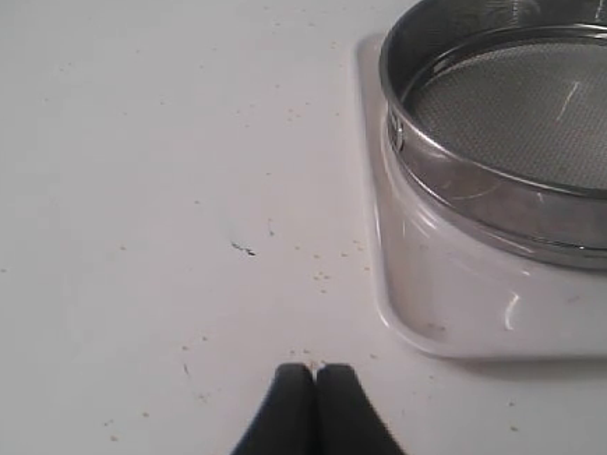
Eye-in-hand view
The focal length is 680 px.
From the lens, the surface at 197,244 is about 0.330 m away.
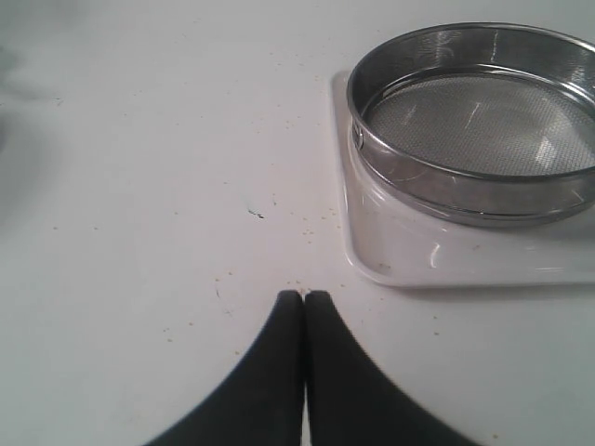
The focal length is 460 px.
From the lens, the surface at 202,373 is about 0.242 m away.
